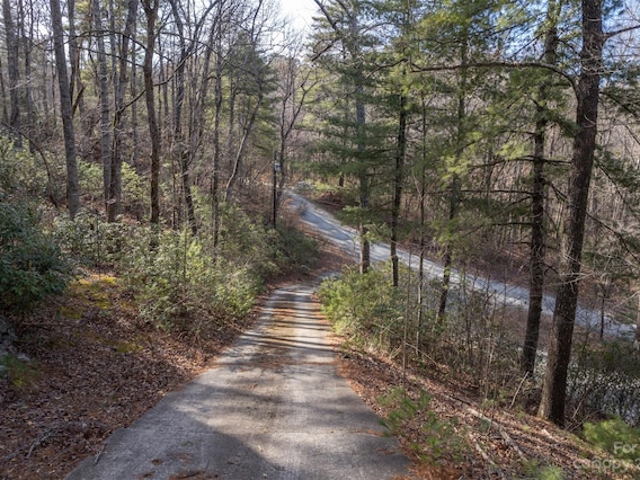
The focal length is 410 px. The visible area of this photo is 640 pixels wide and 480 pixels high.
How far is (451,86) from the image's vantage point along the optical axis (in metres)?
8.87

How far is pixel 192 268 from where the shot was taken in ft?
32.2

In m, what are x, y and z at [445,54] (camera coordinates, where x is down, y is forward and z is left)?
(-3.18, 7.05, -2.15)

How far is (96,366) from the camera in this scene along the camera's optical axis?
243 inches

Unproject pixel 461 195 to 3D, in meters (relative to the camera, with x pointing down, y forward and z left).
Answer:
(-1.09, 10.10, -3.47)

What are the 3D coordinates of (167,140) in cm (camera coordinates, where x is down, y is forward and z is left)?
(-354, 1435, 542)

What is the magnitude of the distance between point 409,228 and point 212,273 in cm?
577

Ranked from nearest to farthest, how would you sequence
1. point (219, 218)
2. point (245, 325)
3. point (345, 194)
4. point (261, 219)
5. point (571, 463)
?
point (571, 463), point (245, 325), point (345, 194), point (219, 218), point (261, 219)

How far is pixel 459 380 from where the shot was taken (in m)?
9.10

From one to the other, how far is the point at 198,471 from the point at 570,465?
165 inches

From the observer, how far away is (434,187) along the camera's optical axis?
375 inches

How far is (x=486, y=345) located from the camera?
875 cm

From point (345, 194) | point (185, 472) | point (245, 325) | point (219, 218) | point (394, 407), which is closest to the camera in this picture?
point (185, 472)

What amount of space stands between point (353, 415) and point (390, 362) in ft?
11.3

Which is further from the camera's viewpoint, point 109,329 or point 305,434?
point 109,329

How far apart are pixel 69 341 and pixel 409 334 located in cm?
687

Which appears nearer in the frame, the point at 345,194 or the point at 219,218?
the point at 345,194

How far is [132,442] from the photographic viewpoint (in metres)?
4.46

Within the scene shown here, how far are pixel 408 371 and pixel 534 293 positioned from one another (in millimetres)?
3348

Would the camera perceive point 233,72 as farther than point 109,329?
Yes

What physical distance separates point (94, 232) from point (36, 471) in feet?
24.0

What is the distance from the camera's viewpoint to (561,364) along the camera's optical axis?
23.4 feet

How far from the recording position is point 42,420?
4.50 metres
